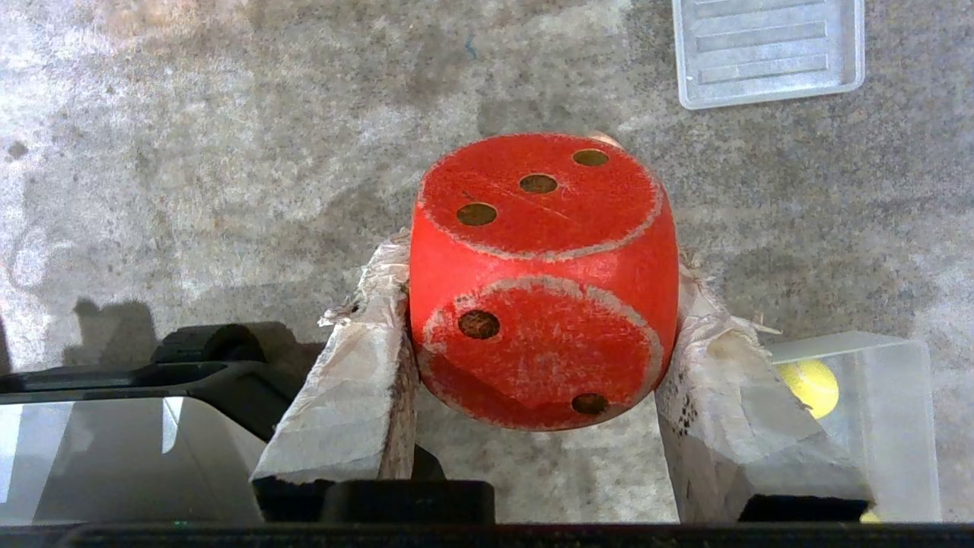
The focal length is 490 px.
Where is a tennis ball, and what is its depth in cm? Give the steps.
Pixel: (810, 384)
Edges: (795, 362), (834, 408)
Span in pixels = sqrt((834 - 795)^2 + (408 - 362)^2) = 60 px
Actual span ≈ 5.9 cm
Distance = focal length * actual span / span in pixels = 490 * 5.9 / 60 = 48.2 cm
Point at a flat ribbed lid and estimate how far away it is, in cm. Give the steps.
Pixel: (768, 49)
Edges: (676, 55), (864, 50)
Span in pixels = sqrt((864 - 676)^2 + (55 - 50)^2) = 188 px
Actual span ≈ 18.8 cm
Distance = focal length * actual span / span in pixels = 490 * 18.8 / 188 = 49.0 cm
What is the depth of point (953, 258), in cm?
52.9
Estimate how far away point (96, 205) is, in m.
0.586
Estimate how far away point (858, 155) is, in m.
0.522
